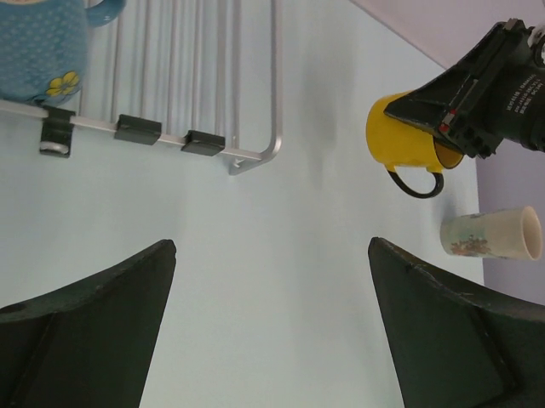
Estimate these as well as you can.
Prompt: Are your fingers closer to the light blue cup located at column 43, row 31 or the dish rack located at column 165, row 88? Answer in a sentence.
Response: Of the light blue cup located at column 43, row 31 and the dish rack located at column 165, row 88, the fingers are closer to the light blue cup.

